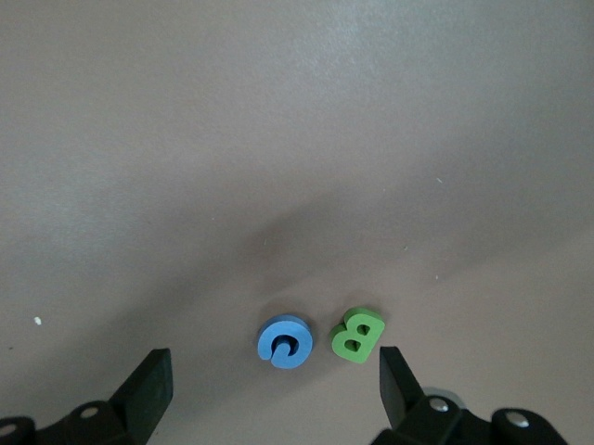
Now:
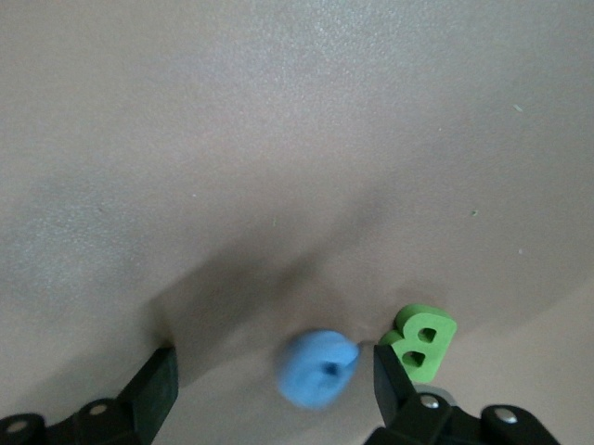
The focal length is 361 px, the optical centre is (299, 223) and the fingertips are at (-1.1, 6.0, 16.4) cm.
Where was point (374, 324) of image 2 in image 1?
[327, 317]
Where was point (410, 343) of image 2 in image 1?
[351, 334]
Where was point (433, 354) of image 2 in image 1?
[367, 344]
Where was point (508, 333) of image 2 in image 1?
[421, 336]
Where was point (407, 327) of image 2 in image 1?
[350, 322]
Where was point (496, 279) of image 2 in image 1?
[417, 296]
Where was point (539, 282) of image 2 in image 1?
[448, 301]
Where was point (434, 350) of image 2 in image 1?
[367, 341]
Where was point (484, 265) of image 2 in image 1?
[410, 285]
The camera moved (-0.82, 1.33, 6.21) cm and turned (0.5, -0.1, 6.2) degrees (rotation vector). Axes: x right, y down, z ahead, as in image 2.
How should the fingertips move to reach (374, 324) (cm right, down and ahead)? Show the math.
Match in image 1: (327, 317)
Lens distortion: small
Without the rotation = (327, 317) rotated by (-0.5, 0.1, -6.2) degrees = (338, 317)
Parallax in x = 338 - 374 = -36 px
Pixels from centre = 338 - 299 = 39 px
Depth = (focal length · move right - pixels from centre · move ahead) / parallax = (361 · (-0.82) - 39 · 6.21) / (-36) = (-296.02 - 242.19) / (-36) = -538.21 / (-36) = 15.0 cm
Right of the camera = (x - centre x) · depth / focal length = (374 - 299) · 15.0 / 361 = 3.1 cm
Down from the camera = (y - centre y) · depth / focal length = (324 - 223) · 15.0 / 361 = 4.2 cm
Offset = (right, down, depth) - fingertips = (3.1, 4.2, 15.0) - (-1.1, 6.0, 16.4) = (4.2, -1.8, -1.4) cm
Would the fingertips close on that exact spot? no
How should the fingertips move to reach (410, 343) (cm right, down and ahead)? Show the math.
Match in image 1: (351, 334)
Lens distortion: small
Without the rotation = (351, 334) rotated by (-0.5, 0.1, -6.2) degrees = (364, 331)
Parallax in x = 364 - 410 = -46 px
Pixels from centre = 364 - 299 = 65 px
Depth = (focal length · move right - pixels from centre · move ahead) / parallax = (361 · (-0.82) - 65 · 6.21) / (-46) = (-296.02 - 403.65) / (-46) = -699.67 / (-46) = 15.2 cm
Right of the camera = (x - centre x) · depth / focal length = (410 - 299) · 15.2 / 361 = 4.7 cm
Down from the camera = (y - centre y) · depth / focal length = (343 - 223) · 15.2 / 361 = 5.1 cm
Offset = (right, down, depth) - fingertips = (4.7, 5.1, 15.2) - (-1.1, 6.0, 16.4) = (5.8, -0.9, -1.2) cm
Would the fingertips close on that exact spot? no
